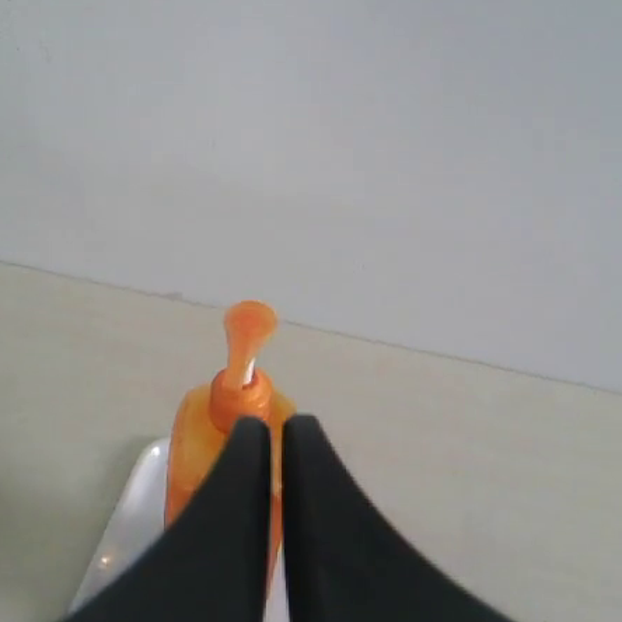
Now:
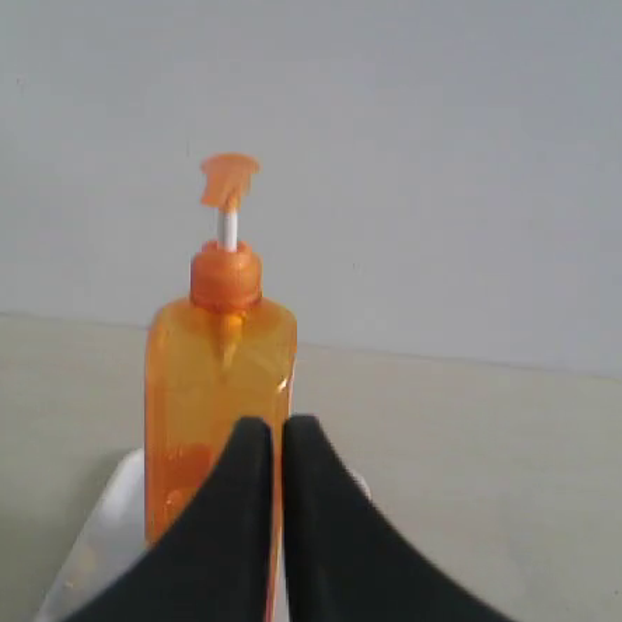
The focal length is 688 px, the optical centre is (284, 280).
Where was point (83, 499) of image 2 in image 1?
[109, 485]
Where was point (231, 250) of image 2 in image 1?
[247, 382]
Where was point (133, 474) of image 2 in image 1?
[154, 467]
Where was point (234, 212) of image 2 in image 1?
[251, 357]
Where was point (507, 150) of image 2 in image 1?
[524, 183]
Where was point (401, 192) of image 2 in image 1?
[416, 208]
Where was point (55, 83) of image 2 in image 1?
[84, 72]
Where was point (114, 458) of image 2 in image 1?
[137, 445]
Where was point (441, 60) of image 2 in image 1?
[470, 96]
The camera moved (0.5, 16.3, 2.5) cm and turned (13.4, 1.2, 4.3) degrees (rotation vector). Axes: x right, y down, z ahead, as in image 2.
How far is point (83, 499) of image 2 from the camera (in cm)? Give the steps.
In image 1: (109, 485)
Lens distortion: small
With the camera's turn undone = (109, 485) rotated by (-13.4, -1.2, -4.3) degrees = (98, 694)
Parallax in y = 694 - 499 = 195 px
Pixels from centre = 694 - 280 = 414 px
Depth = (focal length · move down - pixels from centre · move ahead) / parallax = (688 · 16.3 - 414 · 2.5) / 195 = (11214.4 - 1035) / 195 = 10179.4 / 195 = 52.2 cm
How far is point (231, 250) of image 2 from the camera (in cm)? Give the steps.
In image 1: (247, 382)
Lens distortion: small
With the camera's turn undone = (247, 382) rotated by (-13.4, -1.2, -4.3) degrees = (244, 559)
Parallax in y = 559 - 250 = 309 px
Pixels from centre = 559 - 280 = 279 px
Depth = (focal length · move down - pixels from centre · move ahead) / parallax = (688 · 16.3 - 279 · 2.5) / 309 = (11214.4 - 697.5) / 309 = 10516.9 / 309 = 34.0 cm
